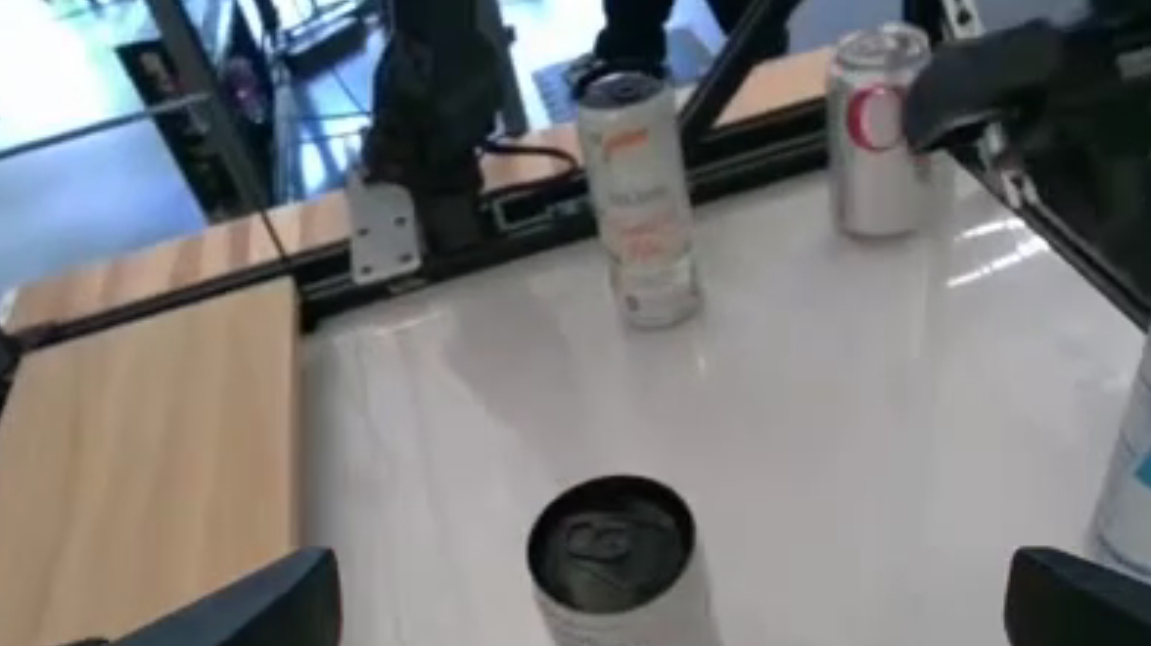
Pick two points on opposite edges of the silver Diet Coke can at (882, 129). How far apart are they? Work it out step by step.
True span ≈ 12.9 cm
Edges: (882, 27), (882, 236)
Apparent span = 236 − 27 = 209 px
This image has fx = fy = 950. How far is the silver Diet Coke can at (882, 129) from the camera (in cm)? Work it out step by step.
Distance from the camera = focal length × true span ÷ apparent span = 950 × 12.9 ÷ 209 = 58.6 cm
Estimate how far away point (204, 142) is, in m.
2.545
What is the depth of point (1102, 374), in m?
0.520
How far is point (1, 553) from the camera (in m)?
0.524
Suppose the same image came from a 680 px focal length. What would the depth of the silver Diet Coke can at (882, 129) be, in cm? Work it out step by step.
Distance from the camera = focal length × true span ÷ apparent span = 680 × 12.9 ÷ 209 = 42.0 cm
